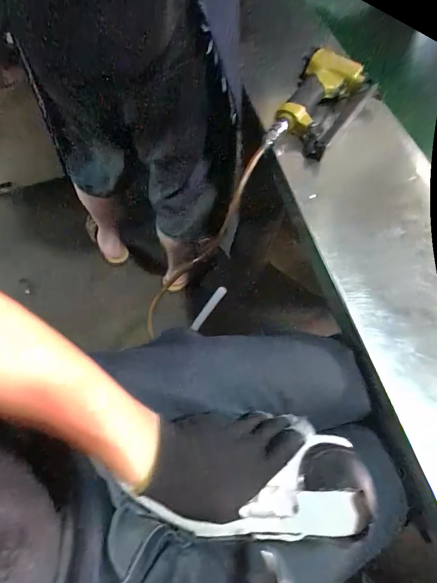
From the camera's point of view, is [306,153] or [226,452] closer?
[226,452]

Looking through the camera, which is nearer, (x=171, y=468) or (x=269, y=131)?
(x=171, y=468)

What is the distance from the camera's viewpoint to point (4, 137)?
43.37 inches

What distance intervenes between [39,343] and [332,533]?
0.988 feet

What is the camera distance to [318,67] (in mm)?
551

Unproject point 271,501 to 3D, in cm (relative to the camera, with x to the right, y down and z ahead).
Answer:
(4.7, 18.4, 29.2)

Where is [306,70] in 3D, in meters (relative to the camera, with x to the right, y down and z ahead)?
(0.147, -0.370, 0.556)

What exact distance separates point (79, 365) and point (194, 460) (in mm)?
135

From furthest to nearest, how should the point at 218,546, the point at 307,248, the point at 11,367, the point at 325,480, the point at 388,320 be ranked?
the point at 307,248 > the point at 388,320 > the point at 218,546 > the point at 325,480 > the point at 11,367

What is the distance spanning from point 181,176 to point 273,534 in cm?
57.4

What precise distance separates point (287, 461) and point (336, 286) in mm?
215

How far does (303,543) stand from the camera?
1.002 ft

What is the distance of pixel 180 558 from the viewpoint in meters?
0.32

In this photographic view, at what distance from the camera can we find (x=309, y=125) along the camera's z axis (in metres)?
0.51

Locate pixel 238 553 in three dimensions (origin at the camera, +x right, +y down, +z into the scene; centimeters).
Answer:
(1.9, 24.4, 30.9)

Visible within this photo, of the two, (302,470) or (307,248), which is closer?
(302,470)

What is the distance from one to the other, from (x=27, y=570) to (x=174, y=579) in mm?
131

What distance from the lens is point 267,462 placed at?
303 mm

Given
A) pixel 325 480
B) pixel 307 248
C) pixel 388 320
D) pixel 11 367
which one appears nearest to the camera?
pixel 11 367

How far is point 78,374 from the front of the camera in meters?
0.27

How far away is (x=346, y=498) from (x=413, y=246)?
1.041 feet

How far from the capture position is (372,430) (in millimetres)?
373

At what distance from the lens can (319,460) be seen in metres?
0.30
